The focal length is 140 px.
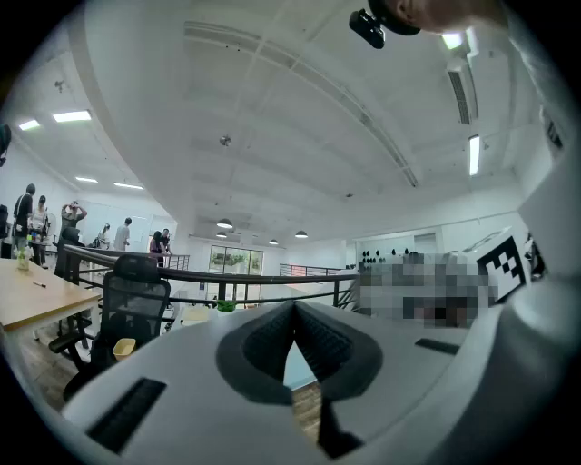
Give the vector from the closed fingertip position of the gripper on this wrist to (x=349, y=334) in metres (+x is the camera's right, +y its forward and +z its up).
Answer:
(0.023, -0.051, 0.000)

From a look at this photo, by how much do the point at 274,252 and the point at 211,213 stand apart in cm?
385.4

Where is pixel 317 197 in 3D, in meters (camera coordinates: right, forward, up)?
(0.971, 4.802, 1.312)

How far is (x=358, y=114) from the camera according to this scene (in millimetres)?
1659

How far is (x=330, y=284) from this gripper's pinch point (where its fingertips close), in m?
3.732

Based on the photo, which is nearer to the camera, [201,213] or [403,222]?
[403,222]

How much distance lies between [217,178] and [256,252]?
429.1cm

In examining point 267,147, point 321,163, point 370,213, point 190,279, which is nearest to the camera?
point 190,279

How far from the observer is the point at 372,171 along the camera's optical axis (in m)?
3.141

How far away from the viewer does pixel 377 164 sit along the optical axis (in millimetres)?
2865

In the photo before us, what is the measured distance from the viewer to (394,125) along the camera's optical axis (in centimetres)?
157.4

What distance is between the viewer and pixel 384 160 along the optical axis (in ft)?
8.710

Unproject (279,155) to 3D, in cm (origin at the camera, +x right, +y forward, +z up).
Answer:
(-27.2, 303.5, 188.7)

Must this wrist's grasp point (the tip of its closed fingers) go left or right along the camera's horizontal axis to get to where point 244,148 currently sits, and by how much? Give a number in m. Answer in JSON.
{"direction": "left", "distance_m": 1.073}

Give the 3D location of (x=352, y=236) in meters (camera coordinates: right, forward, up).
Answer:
(2.236, 4.659, -0.104)

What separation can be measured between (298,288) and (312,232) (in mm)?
2797

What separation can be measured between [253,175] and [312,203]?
8.220 feet

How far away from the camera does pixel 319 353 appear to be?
71mm

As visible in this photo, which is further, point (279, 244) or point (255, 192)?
point (279, 244)

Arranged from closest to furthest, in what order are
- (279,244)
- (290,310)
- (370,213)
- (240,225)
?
(290,310) < (370,213) < (240,225) < (279,244)

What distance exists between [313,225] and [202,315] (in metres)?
6.050

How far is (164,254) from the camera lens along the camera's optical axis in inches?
124.74

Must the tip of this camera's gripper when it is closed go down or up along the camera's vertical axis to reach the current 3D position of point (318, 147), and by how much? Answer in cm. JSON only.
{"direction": "up", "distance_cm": 196.6}

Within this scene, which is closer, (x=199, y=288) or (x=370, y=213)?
(x=370, y=213)

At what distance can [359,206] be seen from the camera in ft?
14.844

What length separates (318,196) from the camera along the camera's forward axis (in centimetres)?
476.4

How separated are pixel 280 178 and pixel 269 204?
1658mm
